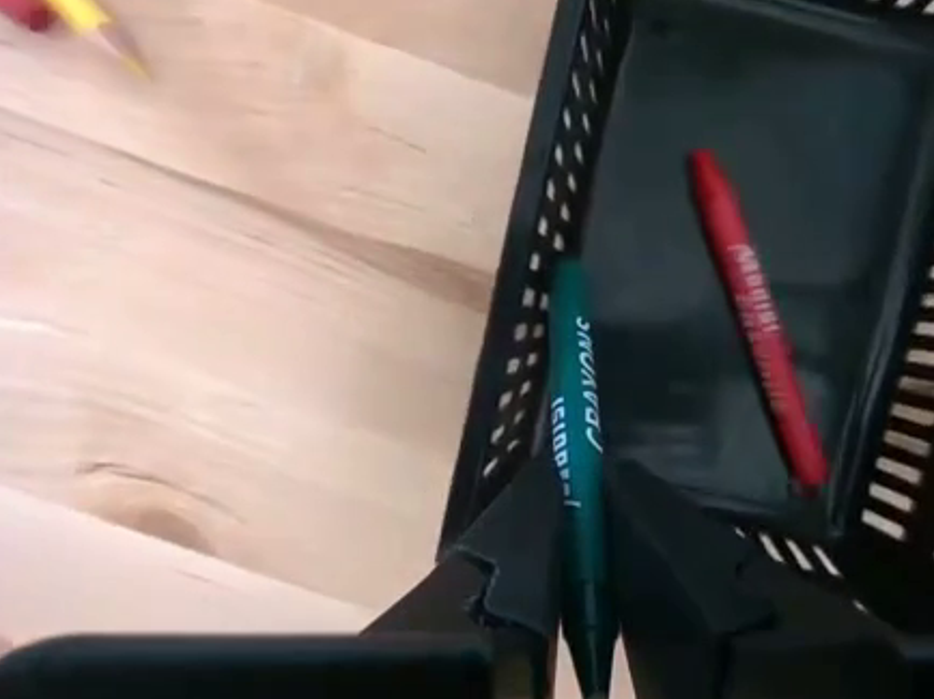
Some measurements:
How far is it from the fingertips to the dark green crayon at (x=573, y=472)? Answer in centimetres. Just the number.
0.8
